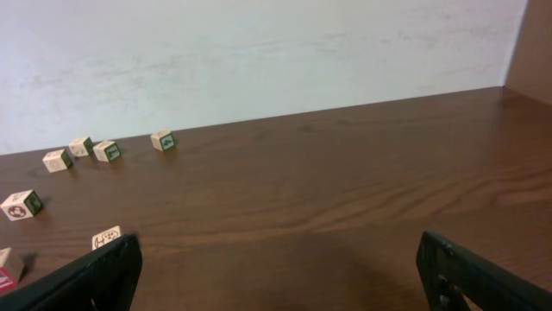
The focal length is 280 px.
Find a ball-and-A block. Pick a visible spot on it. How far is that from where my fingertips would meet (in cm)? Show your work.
Where the fingertips would meet: pixel (272, 257), depth: about 9.5 cm
Ball-and-A block: pixel (106, 149), depth: about 51.2 cm
Forward = object depth - fingertip depth = 51.2 - 9.5 = 41.7 cm
Right of the fingertips: about -30.7 cm
Down from the fingertips: about -4.3 cm
Straight-line distance = sqrt(forward^2 + right^2 + down^2) = sqrt(41.7^2 + (-30.7)^2 + (-4.3)^2) = 52.0 cm
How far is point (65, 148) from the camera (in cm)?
59.6
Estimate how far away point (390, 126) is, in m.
0.516
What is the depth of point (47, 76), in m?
0.533
